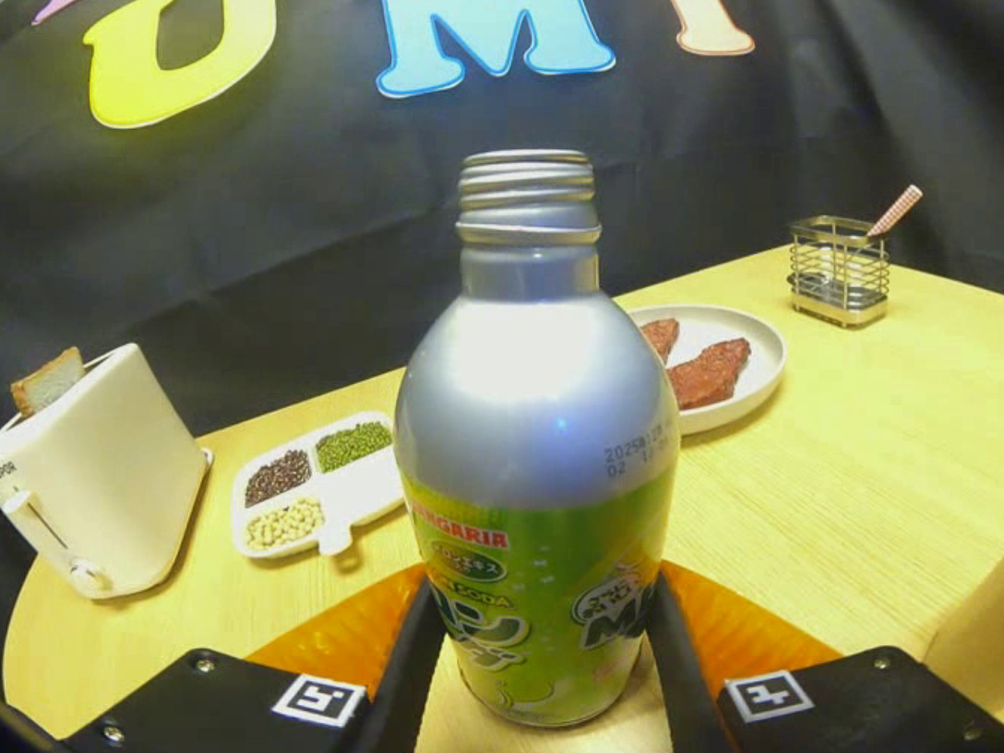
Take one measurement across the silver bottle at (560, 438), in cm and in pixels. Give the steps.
True size ≈ 5.7 cm
Edge pixels: (396, 445), (681, 433)
Size in the image = √((681 − 396)² + (445 − 433)²) = 285 px
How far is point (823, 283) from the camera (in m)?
0.458
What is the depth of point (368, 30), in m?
0.431
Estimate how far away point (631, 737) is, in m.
0.139
